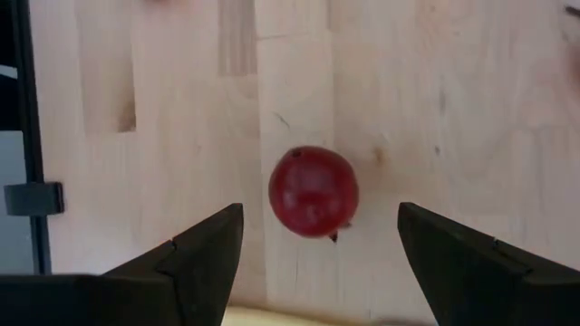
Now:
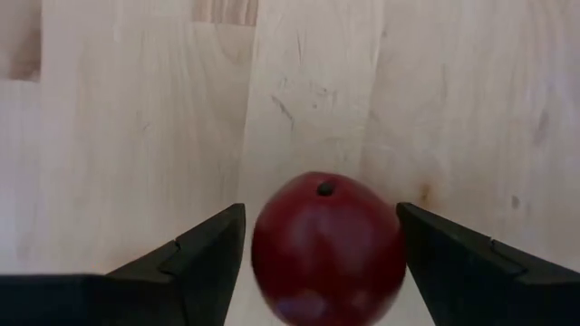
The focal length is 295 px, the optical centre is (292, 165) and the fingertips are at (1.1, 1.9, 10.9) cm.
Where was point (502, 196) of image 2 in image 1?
[427, 147]
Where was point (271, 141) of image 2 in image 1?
[277, 141]
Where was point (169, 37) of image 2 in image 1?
[208, 89]
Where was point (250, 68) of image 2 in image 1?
[258, 98]
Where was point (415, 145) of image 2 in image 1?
[365, 126]
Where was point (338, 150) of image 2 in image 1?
[319, 139]
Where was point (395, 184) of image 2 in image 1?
[358, 153]
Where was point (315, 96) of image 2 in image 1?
[300, 108]
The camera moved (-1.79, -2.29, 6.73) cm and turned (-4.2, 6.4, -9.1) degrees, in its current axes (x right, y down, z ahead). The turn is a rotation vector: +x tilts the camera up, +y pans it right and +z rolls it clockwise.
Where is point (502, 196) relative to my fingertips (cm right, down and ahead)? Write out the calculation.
In image 1: (427, 147)
Lens distortion: small
Corrected for the turn = (427, 147) rotated by (4.2, -6.4, 9.1) degrees = (392, 145)
Shift in x = 392 − 502 = -110 px
Pixels from centre = 392 − 292 = 100 px
Depth = (focal length × move right − pixels from centre × move ahead) / shift = (295 × (-1.79) − 100 × 6.73) / (-110) = (-528.05 − 673) / (-110) = -1201.05 / (-110) = 10.9 cm
Right of the camera = (x − centre x) × depth / focal length = (502 − 292) × 10.9 / 295 = 7.8 cm
Down from the camera = (y − centre y) × depth / focal length = (196 − 165) × 10.9 / 295 = 1.1 cm
From the fingertips = (right, down, depth) − fingertips = (7.8, 1.1, 10.9) − (1.1, 1.9, 10.9) = (6.7, -0.8, 0.0) cm
Between the fingers? no
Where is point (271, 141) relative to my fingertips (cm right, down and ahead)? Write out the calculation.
In image 1: (277, 141)
Lens distortion: small
Corrected for the turn = (277, 141) rotated by (4.2, -6.4, 9.1) degrees = (249, 114)
Shift in y = 114 − 141 = -27 px
Pixels from centre = 114 − 165 = -51 px
Depth = (focal length × move down − pixels from centre × move ahead) / shift = (295 × (-2.29) − (-51) × 6.73) / (-27) = (-675.55 − (-343.23)) / (-27) = -332.32 / (-27) = 12.3 cm
Right of the camera = (x − centre x) × depth / focal length = (271 − 292) × 12.3 / 295 = -0.9 cm
Down from the camera = (y − centre y) × depth / focal length = (141 − 165) × 12.3 / 295 = -1.0 cm
From the fingertips = (right, down, depth) − fingertips = (-0.9, -1.0, 12.3) − (1.1, 1.9, 10.9) = (-2.0, -2.9, 1.4) cm
Between the fingers? no
